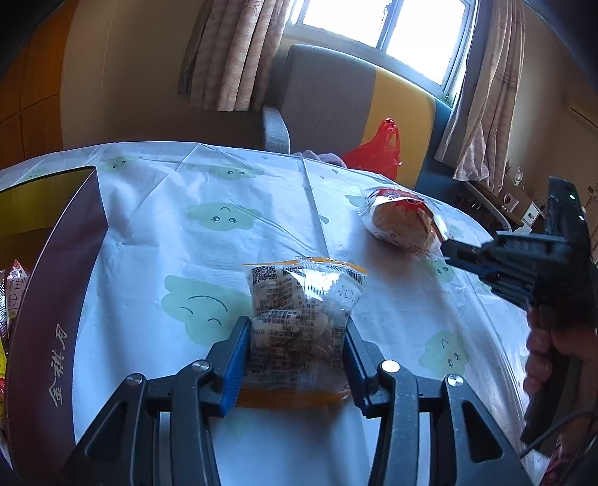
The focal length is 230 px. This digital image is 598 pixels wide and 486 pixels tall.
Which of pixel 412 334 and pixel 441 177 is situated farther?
pixel 441 177

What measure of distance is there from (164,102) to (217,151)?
104.3 centimetres

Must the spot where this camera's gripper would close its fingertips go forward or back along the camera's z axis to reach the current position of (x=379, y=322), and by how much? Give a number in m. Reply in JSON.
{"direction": "forward", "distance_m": 0.024}

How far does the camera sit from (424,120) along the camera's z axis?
836mm

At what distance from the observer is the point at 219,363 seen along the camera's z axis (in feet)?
0.246

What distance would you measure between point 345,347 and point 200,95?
1041 mm

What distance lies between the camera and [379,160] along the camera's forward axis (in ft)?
1.877

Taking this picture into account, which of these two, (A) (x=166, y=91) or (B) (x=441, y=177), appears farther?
(B) (x=441, y=177)

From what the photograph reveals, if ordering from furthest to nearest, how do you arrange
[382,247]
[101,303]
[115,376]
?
[382,247]
[101,303]
[115,376]

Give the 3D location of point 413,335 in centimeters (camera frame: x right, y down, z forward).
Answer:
(9.1, 5.7, 15.2)

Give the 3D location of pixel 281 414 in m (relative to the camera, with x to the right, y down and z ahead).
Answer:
(-0.007, 0.077, 0.096)

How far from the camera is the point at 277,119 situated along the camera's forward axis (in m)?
0.626

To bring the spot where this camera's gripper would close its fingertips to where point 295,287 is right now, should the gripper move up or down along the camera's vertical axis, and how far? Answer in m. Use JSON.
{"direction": "up", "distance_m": 0.023}

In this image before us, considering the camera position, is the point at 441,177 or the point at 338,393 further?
the point at 441,177

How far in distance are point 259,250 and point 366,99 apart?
3.196ft

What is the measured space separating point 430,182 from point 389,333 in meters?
1.201

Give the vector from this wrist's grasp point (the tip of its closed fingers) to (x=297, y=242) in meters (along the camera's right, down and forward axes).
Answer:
(0.003, -0.050, 0.063)

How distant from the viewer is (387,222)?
0.216 metres

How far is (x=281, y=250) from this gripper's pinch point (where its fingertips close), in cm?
6.9

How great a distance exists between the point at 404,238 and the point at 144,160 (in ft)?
1.096

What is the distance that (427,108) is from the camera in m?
0.803

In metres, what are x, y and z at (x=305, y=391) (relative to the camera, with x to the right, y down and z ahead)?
(0.005, 0.061, 0.095)

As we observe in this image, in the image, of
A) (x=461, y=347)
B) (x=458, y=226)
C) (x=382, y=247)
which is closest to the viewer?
(x=461, y=347)

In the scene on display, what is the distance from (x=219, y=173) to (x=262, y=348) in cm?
22.3

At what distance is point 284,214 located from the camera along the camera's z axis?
21.8cm

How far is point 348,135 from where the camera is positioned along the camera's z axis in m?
0.861

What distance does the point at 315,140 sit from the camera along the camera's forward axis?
86.1 centimetres
